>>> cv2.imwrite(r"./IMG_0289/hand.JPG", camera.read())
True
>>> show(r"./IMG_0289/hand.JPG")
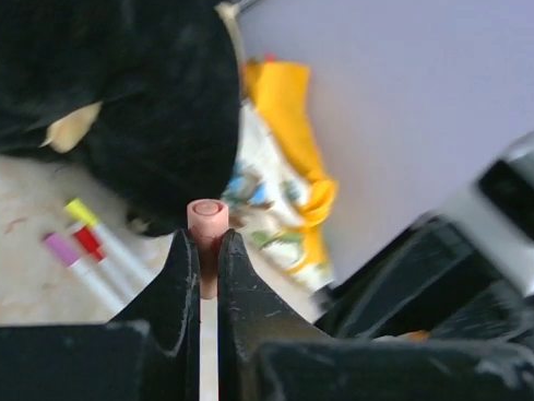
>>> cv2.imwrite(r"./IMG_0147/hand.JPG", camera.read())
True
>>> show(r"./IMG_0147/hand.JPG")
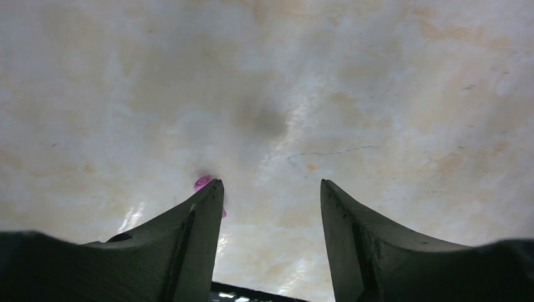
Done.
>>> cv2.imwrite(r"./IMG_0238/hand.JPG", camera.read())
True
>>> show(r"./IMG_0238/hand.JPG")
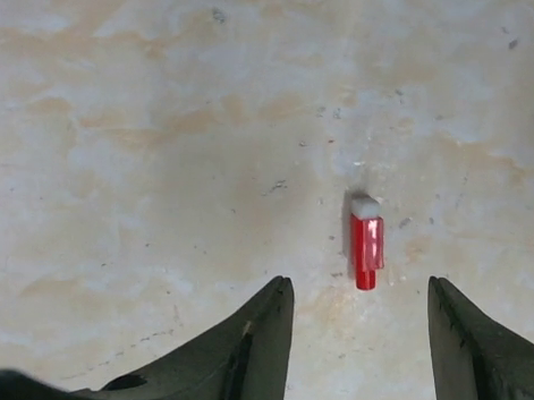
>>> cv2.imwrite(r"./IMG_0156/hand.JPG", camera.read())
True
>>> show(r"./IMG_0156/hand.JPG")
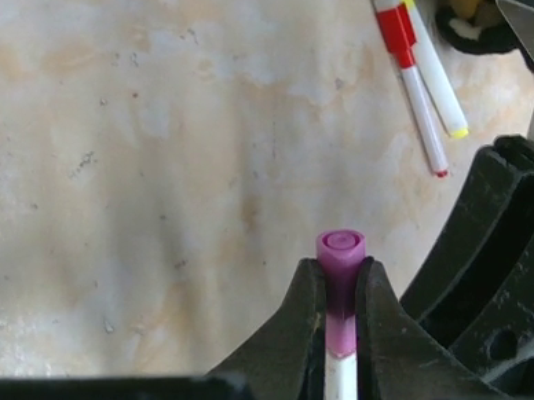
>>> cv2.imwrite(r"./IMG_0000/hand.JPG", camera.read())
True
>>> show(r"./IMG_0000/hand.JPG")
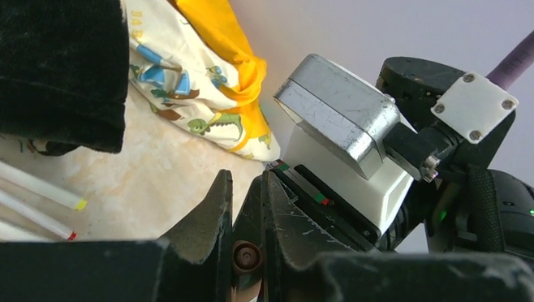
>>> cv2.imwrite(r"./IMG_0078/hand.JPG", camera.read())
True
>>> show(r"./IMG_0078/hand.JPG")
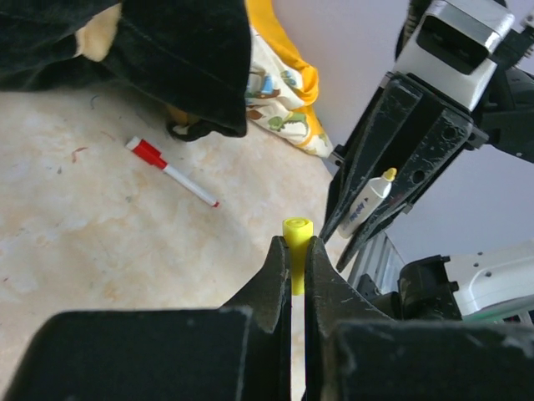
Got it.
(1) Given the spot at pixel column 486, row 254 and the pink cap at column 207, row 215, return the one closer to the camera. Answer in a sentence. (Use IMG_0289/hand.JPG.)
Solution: Looking at the spot at pixel column 486, row 254 and the pink cap at column 207, row 215, what sits nearer the lens is the pink cap at column 207, row 215.
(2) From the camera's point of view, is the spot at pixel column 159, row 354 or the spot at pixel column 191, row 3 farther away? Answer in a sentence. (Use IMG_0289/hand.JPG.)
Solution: Comparing how far the spot at pixel column 191, row 3 and the spot at pixel column 159, row 354 are from the camera, the farther is the spot at pixel column 191, row 3.
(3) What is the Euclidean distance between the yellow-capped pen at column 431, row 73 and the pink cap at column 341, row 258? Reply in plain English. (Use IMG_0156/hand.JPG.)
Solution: Straight-line distance, the yellow-capped pen at column 431, row 73 to the pink cap at column 341, row 258: 23.1 centimetres.
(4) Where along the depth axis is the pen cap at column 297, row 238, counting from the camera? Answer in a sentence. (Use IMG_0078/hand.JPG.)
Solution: The depth of the pen cap at column 297, row 238 is 13.5 centimetres.
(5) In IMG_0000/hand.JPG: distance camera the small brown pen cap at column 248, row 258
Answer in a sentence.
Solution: The camera sees the small brown pen cap at column 248, row 258 at a depth of 11.6 centimetres.
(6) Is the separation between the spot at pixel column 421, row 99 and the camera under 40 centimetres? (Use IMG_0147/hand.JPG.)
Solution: Yes
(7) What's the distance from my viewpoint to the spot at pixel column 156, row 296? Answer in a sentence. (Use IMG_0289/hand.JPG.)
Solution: Relative to the camera, the spot at pixel column 156, row 296 sits at a depth of 9.0 centimetres.
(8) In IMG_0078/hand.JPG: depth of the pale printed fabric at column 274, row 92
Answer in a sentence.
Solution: The depth of the pale printed fabric at column 274, row 92 is 52.1 centimetres.
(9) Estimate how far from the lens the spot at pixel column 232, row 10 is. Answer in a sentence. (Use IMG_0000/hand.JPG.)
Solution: The spot at pixel column 232, row 10 appears at a camera distance of 64.5 centimetres.
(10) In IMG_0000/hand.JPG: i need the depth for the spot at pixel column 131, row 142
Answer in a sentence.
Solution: The picture puts the spot at pixel column 131, row 142 at a depth of 39.3 centimetres.
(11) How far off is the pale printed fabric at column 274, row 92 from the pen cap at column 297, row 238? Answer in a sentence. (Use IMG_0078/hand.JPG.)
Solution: A straight line from the pen cap at column 297, row 238 to the pale printed fabric at column 274, row 92 would be 42.1 centimetres long.
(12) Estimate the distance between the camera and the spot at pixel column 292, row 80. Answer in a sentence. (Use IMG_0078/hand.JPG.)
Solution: The spot at pixel column 292, row 80 is at a depth of 57.0 centimetres.
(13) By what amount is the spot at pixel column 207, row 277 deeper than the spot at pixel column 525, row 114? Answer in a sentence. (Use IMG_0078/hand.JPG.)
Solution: Behind the spot at pixel column 525, row 114, at a greater camera distance, sits the spot at pixel column 207, row 277, by 8.8 centimetres.
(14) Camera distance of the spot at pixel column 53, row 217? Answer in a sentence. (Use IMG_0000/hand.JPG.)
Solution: The distance from the camera to the spot at pixel column 53, row 217 is 29.3 centimetres.
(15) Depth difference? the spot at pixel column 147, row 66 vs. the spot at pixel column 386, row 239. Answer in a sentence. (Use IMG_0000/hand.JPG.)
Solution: The distance from the camera to the spot at pixel column 147, row 66 exceeds that to the spot at pixel column 386, row 239 by 21.1 centimetres.
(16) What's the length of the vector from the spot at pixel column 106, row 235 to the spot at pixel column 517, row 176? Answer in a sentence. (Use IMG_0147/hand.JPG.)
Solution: The distance of the spot at pixel column 106, row 235 from the spot at pixel column 517, row 176 is about 34.3 centimetres.
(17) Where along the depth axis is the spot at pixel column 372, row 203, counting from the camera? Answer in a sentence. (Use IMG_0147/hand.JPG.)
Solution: The spot at pixel column 372, row 203 lies at roughly 22.3 centimetres from the camera.
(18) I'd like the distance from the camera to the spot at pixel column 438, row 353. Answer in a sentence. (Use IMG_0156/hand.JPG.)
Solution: From where the picture was taken, the spot at pixel column 438, row 353 is about 8.5 centimetres away.
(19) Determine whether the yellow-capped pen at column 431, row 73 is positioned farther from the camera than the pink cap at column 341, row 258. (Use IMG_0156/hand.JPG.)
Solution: Yes
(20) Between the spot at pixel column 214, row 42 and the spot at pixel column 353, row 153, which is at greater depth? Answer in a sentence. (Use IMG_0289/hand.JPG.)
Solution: Of the pair the spot at pixel column 214, row 42 and the spot at pixel column 353, row 153, the one farther out is the spot at pixel column 353, row 153.
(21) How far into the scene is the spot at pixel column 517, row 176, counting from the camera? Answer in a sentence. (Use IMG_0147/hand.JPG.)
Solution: The spot at pixel column 517, row 176 sits 24.3 centimetres from the camera.
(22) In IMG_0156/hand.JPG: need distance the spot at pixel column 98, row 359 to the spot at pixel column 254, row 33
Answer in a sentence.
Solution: Measured point to point, the spot at pixel column 98, row 359 and the spot at pixel column 254, row 33 are 13.8 centimetres apart.
